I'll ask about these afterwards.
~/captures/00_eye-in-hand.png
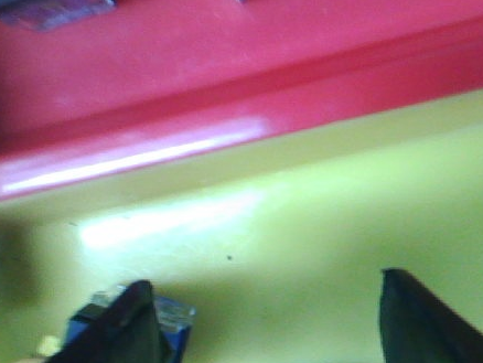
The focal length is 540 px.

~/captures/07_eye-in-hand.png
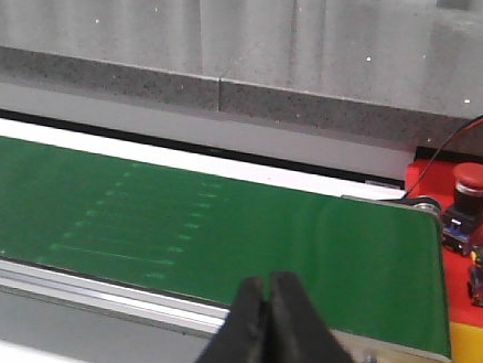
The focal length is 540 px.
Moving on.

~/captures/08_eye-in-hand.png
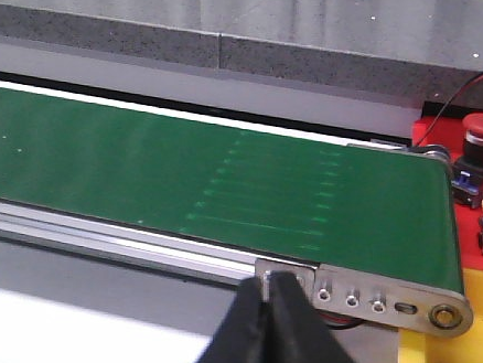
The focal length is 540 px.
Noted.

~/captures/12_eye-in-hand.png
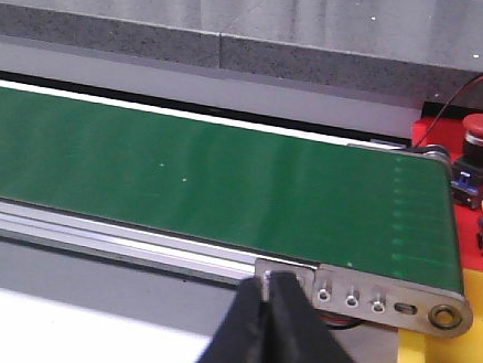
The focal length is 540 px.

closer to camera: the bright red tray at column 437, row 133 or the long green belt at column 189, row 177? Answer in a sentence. Measured from the camera, the closer of the bright red tray at column 437, row 133 and the long green belt at column 189, row 177 is the long green belt.
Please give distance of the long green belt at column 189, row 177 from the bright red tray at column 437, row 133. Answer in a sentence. As the crow flies, the long green belt at column 189, row 177 to the bright red tray at column 437, row 133 is 30.7 cm.
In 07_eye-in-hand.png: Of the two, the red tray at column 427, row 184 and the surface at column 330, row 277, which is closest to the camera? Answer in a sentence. In the depth comparison of the red tray at column 427, row 184 and the surface at column 330, row 277, the closer one is the surface at column 330, row 277.
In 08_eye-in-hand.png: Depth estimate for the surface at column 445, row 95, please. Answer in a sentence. The surface at column 445, row 95 is at a depth of 52.8 cm.
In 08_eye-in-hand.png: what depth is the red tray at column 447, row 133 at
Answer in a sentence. In camera coordinates, the red tray at column 447, row 133 has a depth of 55.3 cm.
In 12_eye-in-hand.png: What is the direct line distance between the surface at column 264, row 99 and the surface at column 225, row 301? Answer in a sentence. In the real scene, the surface at column 264, row 99 and the surface at column 225, row 301 are separated by 29.5 cm, point to point.
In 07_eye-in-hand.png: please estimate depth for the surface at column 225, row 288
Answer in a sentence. The distance from the camera to the surface at column 225, row 288 is 32.8 cm.
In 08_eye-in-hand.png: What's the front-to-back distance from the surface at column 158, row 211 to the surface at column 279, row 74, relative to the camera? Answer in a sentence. The depth gap between the surface at column 158, row 211 and the farther surface at column 279, row 74 is 24.1 cm.
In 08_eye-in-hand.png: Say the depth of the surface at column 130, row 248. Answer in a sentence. From the lens, the surface at column 130, row 248 is about 31.5 cm away.
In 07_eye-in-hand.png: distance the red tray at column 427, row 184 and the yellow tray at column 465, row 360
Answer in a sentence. Measured point to point, the red tray at column 427, row 184 and the yellow tray at column 465, row 360 are 24.1 cm apart.
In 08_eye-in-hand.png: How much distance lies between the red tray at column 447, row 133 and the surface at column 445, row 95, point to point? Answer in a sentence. A straight line from the red tray at column 447, row 133 to the surface at column 445, row 95 would be 4.5 cm long.
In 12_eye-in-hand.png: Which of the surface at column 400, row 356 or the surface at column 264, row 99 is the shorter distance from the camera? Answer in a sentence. Between the surface at column 400, row 356 and the surface at column 264, row 99, the one more in the foreground is the surface at column 400, row 356.
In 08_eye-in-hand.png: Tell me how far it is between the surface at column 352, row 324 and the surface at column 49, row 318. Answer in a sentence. The direct distance between the surface at column 352, row 324 and the surface at column 49, row 318 works out to 18.8 cm.
